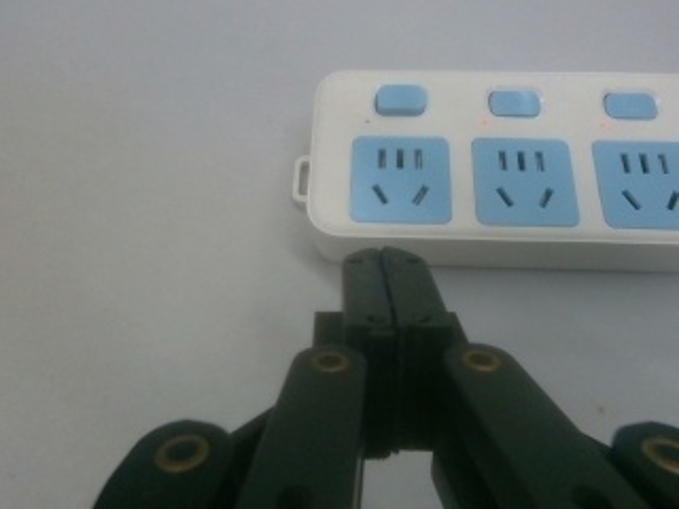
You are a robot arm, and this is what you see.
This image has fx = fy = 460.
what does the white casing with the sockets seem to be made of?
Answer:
it looks like it's made of hard plastic.
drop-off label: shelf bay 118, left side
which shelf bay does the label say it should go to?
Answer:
shelf bay 118
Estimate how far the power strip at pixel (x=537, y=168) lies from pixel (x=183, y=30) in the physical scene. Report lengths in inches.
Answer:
7.1
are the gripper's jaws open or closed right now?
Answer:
the jaws look closed, with the tips together.
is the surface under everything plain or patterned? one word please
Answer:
plain
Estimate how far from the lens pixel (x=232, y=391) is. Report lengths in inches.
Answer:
6.5
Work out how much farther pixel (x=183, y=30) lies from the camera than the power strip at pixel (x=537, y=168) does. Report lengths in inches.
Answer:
2.6
